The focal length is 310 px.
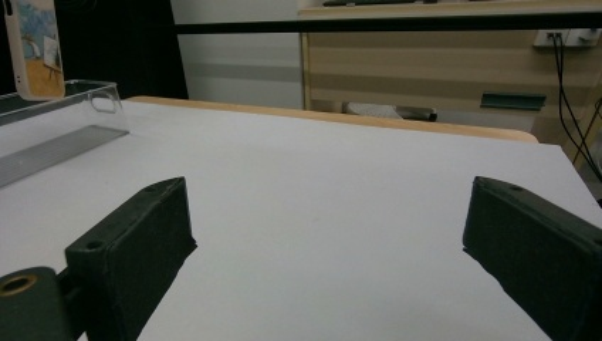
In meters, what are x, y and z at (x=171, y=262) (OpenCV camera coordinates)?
(-0.034, 0.024, 0.082)

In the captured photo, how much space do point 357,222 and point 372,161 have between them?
11.1 centimetres

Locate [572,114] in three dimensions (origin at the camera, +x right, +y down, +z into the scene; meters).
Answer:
(1.057, -0.217, 1.189)

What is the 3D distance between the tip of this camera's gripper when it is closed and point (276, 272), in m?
0.12

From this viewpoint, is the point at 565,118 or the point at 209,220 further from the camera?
the point at 565,118

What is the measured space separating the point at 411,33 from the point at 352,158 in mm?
1148

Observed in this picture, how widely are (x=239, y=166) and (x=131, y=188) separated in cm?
11.3

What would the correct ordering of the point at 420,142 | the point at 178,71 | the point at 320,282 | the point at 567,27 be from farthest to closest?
the point at 178,71
the point at 567,27
the point at 420,142
the point at 320,282

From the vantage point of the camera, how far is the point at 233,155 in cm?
37.5

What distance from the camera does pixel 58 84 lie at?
0.40 m

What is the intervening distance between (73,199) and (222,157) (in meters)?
0.15

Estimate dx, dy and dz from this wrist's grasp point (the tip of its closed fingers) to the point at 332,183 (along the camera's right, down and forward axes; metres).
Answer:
(0.024, 0.007, 0.197)

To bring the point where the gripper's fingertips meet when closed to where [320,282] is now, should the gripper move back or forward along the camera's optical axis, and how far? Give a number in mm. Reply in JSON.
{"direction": "forward", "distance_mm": 91}

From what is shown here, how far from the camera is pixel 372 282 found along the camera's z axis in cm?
20.2

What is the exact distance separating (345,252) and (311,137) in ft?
0.70

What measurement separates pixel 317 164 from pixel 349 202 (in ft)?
0.26

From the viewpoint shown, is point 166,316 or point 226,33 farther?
point 226,33

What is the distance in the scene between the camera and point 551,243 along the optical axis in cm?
6.9

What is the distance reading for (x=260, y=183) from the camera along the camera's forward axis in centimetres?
31.6

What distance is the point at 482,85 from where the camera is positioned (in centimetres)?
127.4

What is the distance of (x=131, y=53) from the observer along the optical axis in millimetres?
1309

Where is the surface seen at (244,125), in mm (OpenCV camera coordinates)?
(-83, -67, 463)

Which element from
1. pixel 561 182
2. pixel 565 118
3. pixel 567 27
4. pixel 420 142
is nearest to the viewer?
pixel 561 182

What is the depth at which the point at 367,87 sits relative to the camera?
147.6 centimetres

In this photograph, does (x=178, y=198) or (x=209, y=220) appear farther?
(x=209, y=220)

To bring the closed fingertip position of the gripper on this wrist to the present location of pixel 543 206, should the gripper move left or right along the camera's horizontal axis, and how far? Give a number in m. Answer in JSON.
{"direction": "right", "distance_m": 0.052}

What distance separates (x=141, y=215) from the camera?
0.233 feet
